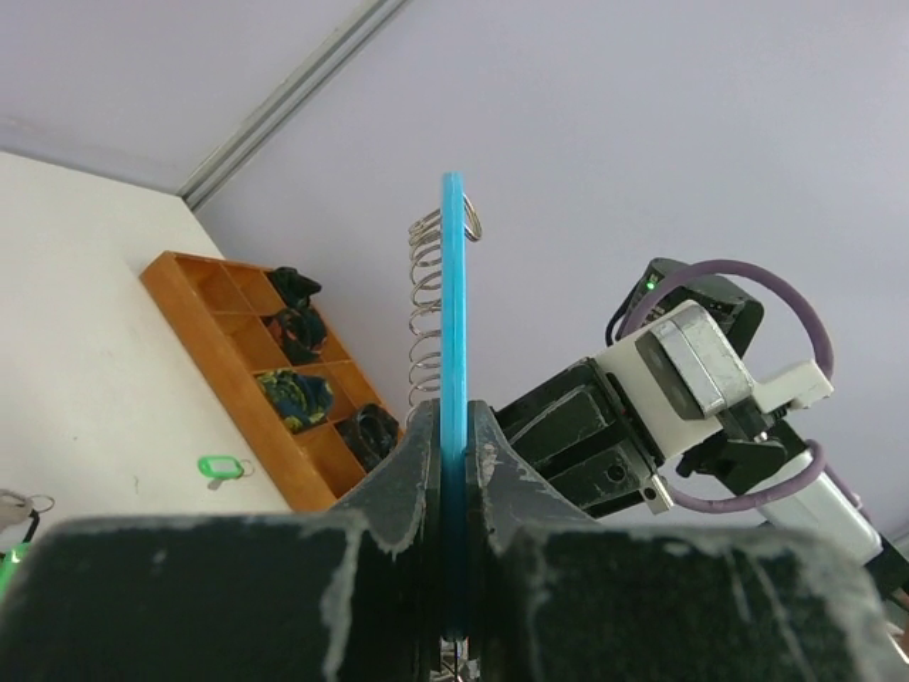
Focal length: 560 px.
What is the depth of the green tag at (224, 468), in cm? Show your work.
True size ≈ 4.4 cm
Edge pixels: (199, 468), (242, 468)
Size in the image = 242 − 199 = 43 px
Distance = focal length × true size ÷ size in the image = 560 × 4.4 ÷ 43 = 57.3 cm
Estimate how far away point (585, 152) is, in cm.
77.2
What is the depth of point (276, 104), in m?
0.834
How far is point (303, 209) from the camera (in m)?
0.864
